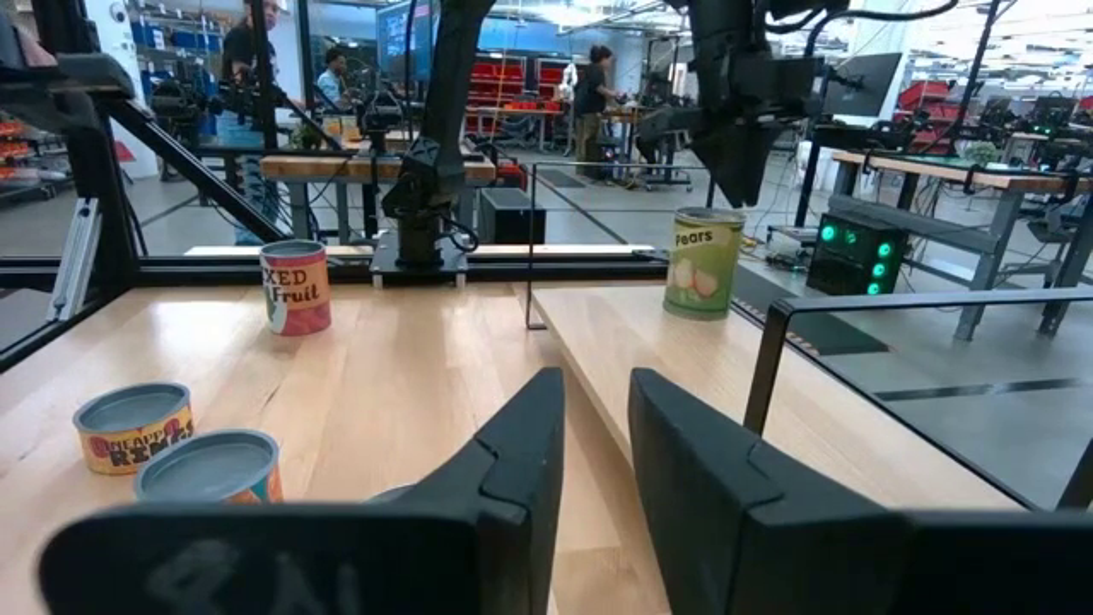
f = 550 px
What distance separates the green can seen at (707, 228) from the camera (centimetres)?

Approx. 51.2 cm.

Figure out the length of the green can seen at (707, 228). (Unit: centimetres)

Approx. 10.7 cm.

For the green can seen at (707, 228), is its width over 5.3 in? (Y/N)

N.

